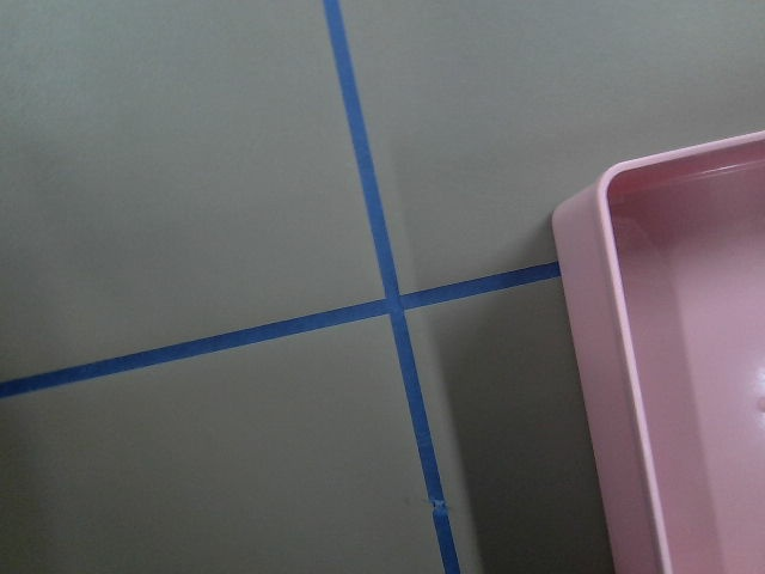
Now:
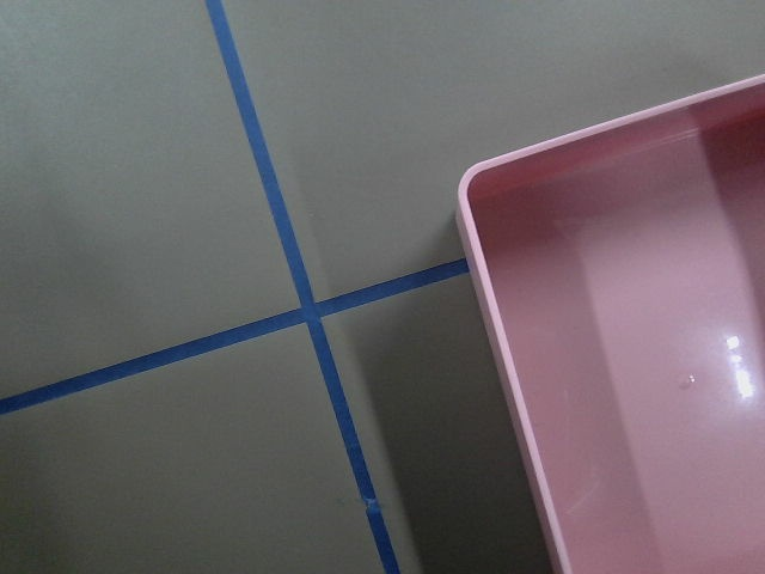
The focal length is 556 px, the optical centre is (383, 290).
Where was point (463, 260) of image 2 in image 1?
[554, 263]
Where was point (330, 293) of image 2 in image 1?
[416, 286]
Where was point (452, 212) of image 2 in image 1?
[548, 214]
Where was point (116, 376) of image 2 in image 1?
[187, 353]
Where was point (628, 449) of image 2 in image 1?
[703, 468]
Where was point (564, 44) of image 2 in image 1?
[674, 57]
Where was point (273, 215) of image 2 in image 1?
[365, 202]
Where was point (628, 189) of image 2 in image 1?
[725, 207]
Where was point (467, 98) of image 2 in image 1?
[573, 102]
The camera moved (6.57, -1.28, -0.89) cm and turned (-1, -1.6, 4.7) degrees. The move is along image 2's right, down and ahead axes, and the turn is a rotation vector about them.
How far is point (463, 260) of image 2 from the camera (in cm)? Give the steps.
In image 1: (554, 263)
Lens distortion: small
With the camera's turn undone = (554, 263) rotated by (1, 1.6, -4.7) degrees = (568, 238)
Shift in x = 568 - 463 = 105 px
Pixels from centre = 568 - 383 = 185 px
Depth = (focal length * move right - pixels from centre * move ahead) / shift = (556 * 6.57 - 185 * (-0.89)) / 105 = (3652.92 - (-164.65)) / 105 = 3817.57 / 105 = 36.4 cm
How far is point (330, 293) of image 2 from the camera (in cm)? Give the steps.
In image 1: (416, 286)
Lens distortion: small
With the camera's turn undone = (416, 286) rotated by (1, 1.6, -4.7) degrees = (431, 273)
Shift in x = 431 - 330 = 101 px
Pixels from centre = 431 - 383 = 48 px
Depth = (focal length * move right - pixels from centre * move ahead) / shift = (556 * 6.57 - 48 * (-0.89)) / 101 = (3652.92 - (-42.72)) / 101 = 3695.64 / 101 = 36.6 cm
